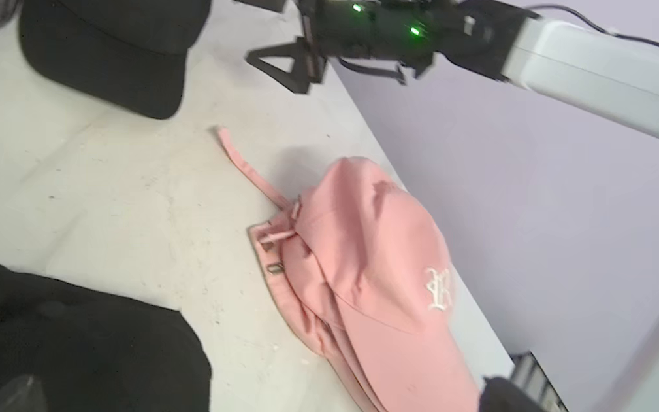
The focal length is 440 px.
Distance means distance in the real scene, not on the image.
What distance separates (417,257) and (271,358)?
17.2 cm

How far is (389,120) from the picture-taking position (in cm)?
86.7

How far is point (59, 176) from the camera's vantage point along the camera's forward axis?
0.34m

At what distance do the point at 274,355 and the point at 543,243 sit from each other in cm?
53.1

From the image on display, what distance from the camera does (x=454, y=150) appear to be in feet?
2.67

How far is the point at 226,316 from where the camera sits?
1.319 ft

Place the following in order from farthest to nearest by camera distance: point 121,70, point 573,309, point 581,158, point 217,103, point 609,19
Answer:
point 573,309 → point 581,158 → point 609,19 → point 217,103 → point 121,70

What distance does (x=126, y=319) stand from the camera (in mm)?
264

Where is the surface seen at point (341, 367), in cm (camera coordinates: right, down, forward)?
(0.7, 15.0, 47.0)

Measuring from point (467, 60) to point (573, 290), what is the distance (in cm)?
50.0

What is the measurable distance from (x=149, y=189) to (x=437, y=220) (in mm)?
588

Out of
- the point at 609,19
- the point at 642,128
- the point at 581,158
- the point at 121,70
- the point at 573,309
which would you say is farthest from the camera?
the point at 573,309

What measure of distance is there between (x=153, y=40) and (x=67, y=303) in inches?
11.28

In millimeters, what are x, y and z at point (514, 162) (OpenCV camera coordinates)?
(295, -72, 769)

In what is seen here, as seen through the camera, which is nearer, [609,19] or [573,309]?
[609,19]

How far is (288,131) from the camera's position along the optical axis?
61.5 cm

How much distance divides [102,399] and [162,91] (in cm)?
31.2

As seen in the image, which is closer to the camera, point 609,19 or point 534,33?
point 534,33

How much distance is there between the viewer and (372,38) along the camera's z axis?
17.27 inches

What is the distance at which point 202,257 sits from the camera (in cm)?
41.1

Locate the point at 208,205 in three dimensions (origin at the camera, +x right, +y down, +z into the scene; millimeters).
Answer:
(-128, -1, 443)

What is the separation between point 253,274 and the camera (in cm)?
44.8

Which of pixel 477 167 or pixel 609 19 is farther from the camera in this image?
pixel 477 167
